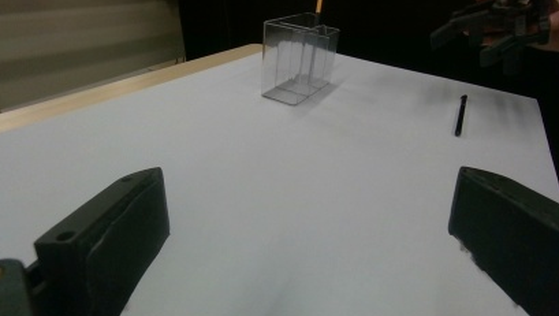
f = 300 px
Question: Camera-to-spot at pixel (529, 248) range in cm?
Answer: 6.8 cm

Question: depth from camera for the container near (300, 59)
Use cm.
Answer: 38.2 cm

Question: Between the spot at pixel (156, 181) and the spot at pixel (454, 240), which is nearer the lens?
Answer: the spot at pixel (156, 181)

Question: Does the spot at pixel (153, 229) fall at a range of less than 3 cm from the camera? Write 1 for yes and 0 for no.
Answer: 0

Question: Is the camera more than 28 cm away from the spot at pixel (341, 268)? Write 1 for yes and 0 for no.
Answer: 0

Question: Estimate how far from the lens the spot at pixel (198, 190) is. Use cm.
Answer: 25.6 cm

